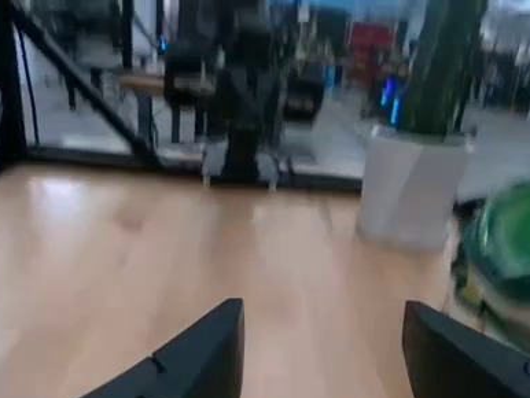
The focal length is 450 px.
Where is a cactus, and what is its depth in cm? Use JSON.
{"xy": [448, 41], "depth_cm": 51.4}
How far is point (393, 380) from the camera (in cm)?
35.0
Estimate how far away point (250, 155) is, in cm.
72.8
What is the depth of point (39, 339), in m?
0.337
